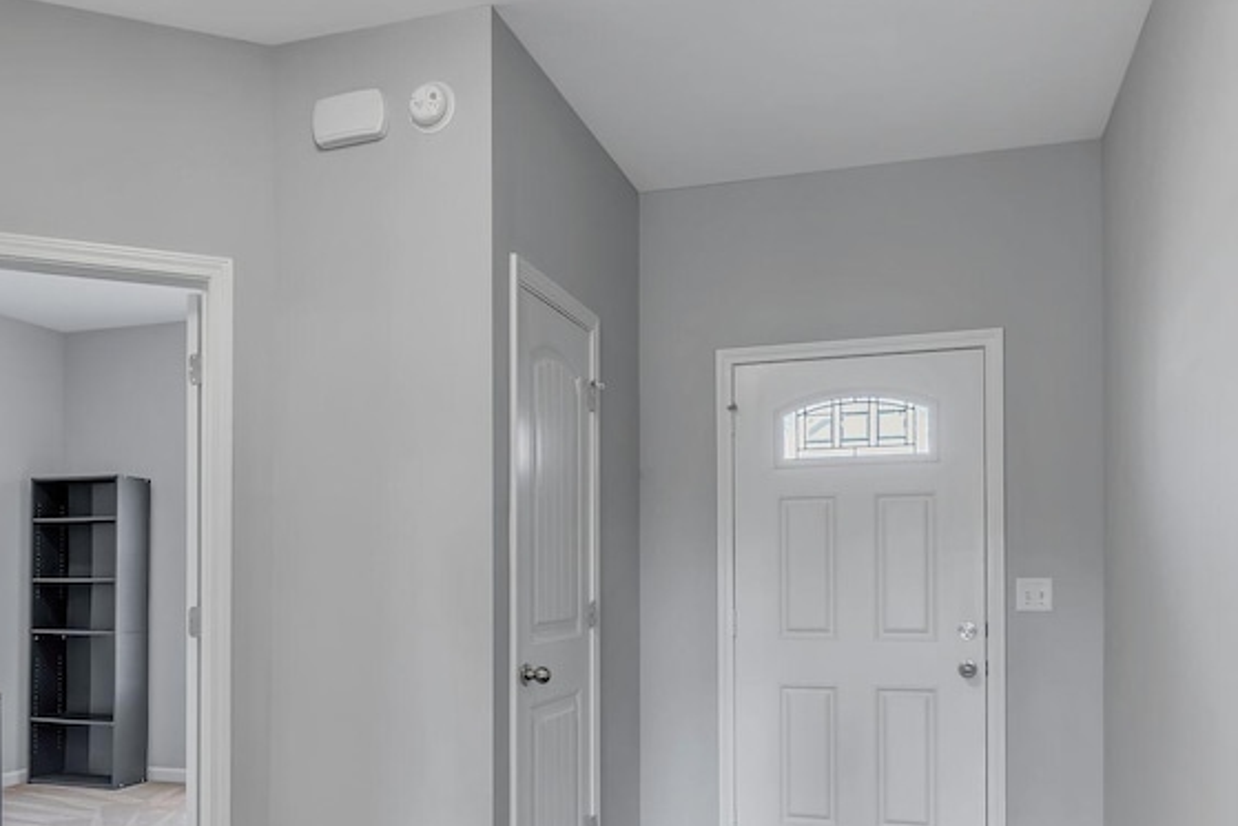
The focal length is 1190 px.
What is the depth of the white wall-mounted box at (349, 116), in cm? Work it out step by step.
Edges: (311, 120), (386, 120)
Physical size ≈ 20.8 cm
Size in the image = 386 - 311 = 75 px
Depth = focal length * physical size / size in the image = 1190 * 20.8 / 75 = 330.0 cm
